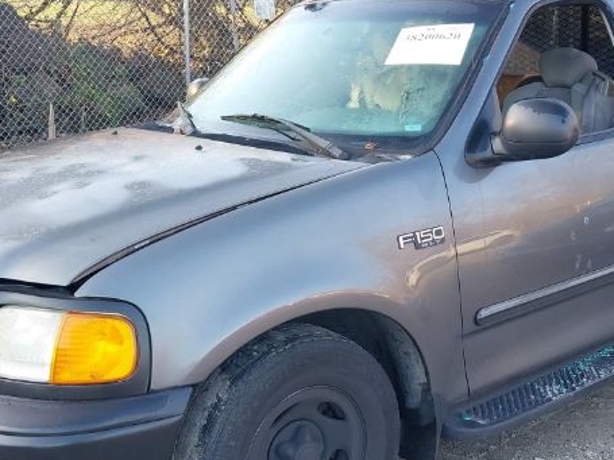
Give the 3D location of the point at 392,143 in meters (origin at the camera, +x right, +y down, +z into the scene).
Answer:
(0.30, -0.30, 3.19)

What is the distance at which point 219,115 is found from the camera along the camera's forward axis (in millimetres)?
3771

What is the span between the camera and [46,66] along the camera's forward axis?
10.0 meters

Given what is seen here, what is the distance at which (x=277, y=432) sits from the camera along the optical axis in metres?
2.79

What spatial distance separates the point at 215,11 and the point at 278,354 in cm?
866

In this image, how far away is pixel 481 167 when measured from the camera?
3.15 meters

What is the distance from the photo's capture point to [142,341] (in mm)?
2444

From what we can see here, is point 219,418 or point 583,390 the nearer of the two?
point 219,418

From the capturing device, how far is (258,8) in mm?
6974

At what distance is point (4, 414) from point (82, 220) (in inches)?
23.7

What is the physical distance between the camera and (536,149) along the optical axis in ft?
9.94

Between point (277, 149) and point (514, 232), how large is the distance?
0.90m

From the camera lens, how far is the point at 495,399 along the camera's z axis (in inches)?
135

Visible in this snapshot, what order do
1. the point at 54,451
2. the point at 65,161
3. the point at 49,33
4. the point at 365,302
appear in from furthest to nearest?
the point at 49,33 → the point at 65,161 → the point at 365,302 → the point at 54,451

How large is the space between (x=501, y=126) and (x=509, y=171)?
0.54 ft

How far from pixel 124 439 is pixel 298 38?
2.16 metres

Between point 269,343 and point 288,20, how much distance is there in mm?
2021

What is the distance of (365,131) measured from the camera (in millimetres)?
3326

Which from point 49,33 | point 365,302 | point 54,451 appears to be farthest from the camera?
point 49,33

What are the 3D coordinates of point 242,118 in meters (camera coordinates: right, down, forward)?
(-0.25, -0.44, 3.61)

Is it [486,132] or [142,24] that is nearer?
[486,132]

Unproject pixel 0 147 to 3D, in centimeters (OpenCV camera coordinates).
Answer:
(-317, -85, 969)

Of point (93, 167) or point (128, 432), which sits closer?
point (128, 432)
